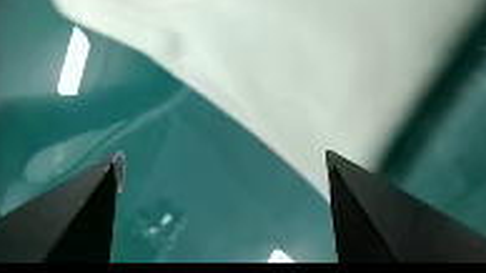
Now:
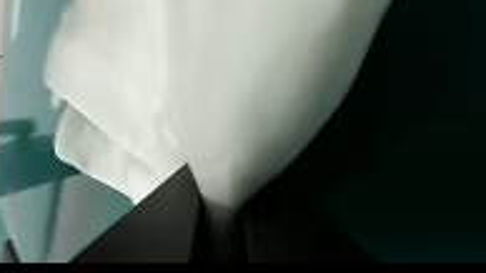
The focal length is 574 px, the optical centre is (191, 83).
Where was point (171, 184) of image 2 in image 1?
on the gripper
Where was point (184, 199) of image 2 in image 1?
on the gripper
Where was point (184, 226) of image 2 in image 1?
on the gripper
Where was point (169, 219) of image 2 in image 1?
on the gripper
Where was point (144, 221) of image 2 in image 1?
on the gripper
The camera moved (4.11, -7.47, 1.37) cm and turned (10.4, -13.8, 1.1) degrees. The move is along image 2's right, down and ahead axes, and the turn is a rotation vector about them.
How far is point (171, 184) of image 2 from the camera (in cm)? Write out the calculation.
Match in image 1: it moves with the camera, so can't triangulate
Depth by eye ≈ 14.2 cm
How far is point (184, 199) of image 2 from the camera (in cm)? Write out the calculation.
Match in image 1: it moves with the camera, so can't triangulate
Depth by eye ≈ 13.3 cm
